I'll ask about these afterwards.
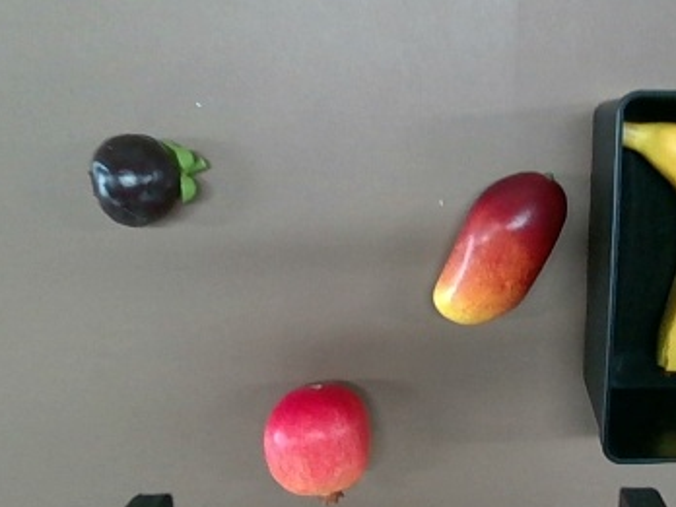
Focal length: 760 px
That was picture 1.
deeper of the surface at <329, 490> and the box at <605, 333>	The surface at <329, 490>
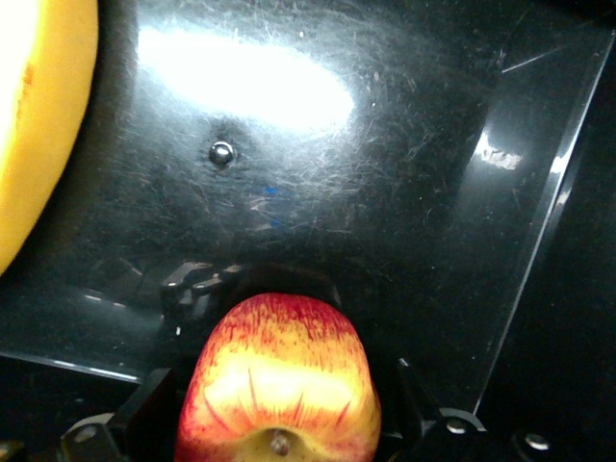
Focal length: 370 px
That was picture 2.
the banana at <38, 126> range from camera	12.0 centimeters
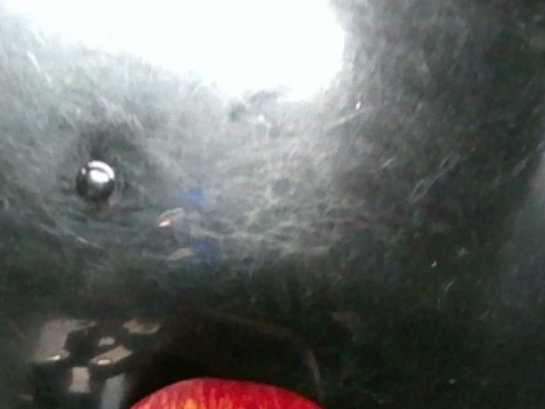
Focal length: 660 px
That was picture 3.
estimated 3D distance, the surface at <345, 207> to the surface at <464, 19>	5.5 centimeters
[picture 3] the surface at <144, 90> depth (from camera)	15.9 centimeters
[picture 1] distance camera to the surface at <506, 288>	50.2 centimeters
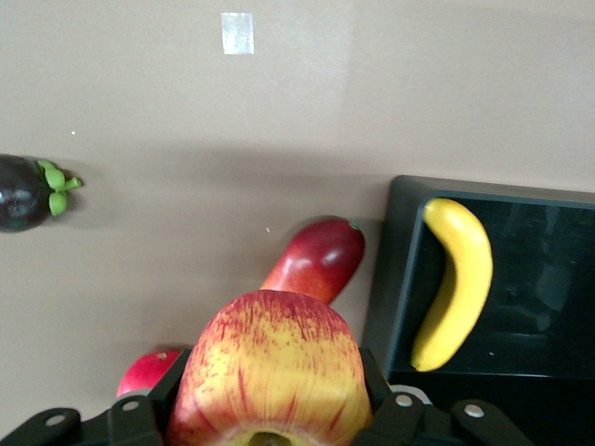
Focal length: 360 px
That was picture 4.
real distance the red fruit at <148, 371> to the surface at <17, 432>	25.9 centimeters
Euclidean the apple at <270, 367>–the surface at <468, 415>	5.7 centimeters
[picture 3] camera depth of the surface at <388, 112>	16.6 centimeters
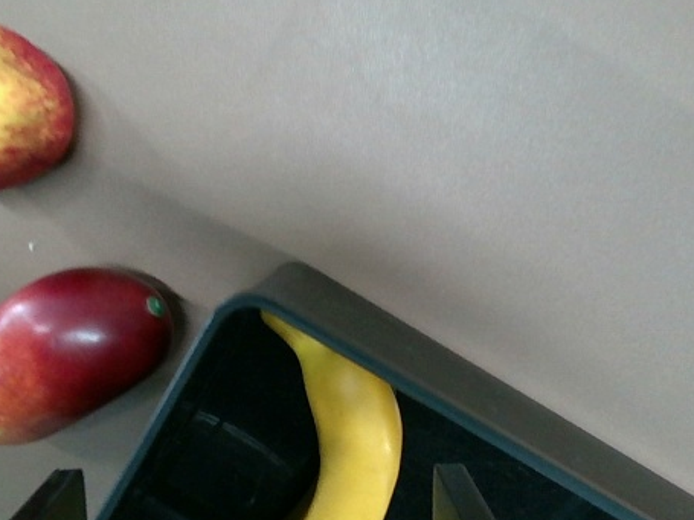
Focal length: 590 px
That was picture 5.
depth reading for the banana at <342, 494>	25.2 centimeters
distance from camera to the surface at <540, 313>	27.9 centimeters
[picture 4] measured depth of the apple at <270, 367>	9.8 centimeters
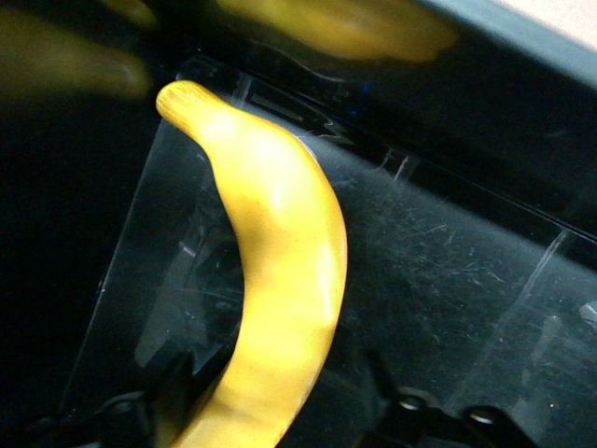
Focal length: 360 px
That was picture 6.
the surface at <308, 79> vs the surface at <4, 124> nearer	The surface at <4, 124>
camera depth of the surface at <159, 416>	11.9 centimeters
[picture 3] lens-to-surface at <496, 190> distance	17.0 centimeters
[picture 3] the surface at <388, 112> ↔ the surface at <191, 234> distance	5.8 centimeters
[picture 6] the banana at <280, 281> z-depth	11.0 centimeters
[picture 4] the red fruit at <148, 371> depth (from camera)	33.5 centimeters
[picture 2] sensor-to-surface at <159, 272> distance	15.9 centimeters
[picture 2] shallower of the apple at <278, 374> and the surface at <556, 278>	The apple at <278, 374>
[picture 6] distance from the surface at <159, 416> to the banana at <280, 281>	6.2 centimeters
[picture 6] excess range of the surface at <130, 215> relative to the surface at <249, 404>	3.3 centimeters
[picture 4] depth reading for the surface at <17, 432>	9.8 centimeters
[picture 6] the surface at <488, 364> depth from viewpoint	15.8 centimeters
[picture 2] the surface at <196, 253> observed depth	15.9 centimeters
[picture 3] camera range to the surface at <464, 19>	16.7 centimeters
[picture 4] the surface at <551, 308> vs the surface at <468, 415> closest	The surface at <468, 415>
